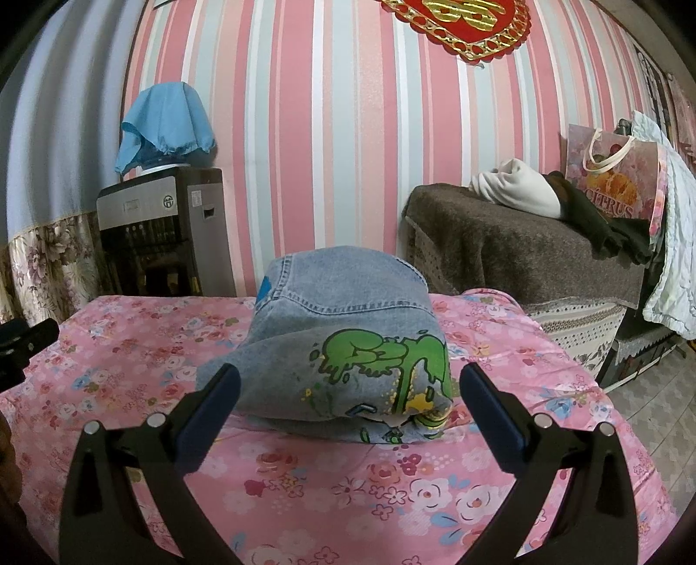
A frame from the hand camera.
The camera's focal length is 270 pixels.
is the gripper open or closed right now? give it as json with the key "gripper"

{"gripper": "open"}

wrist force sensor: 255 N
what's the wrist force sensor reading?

255 N

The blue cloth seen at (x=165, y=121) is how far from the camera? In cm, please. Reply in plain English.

Its depth is about 53.1 centimetres.

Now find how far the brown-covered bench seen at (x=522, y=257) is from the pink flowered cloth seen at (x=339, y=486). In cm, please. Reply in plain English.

Estimated: 50.1 centimetres.

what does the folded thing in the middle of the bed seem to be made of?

blue denim

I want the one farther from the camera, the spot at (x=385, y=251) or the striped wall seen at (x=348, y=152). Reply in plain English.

I think the spot at (x=385, y=251).

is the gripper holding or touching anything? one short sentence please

it doesn't seem to be holding anything.

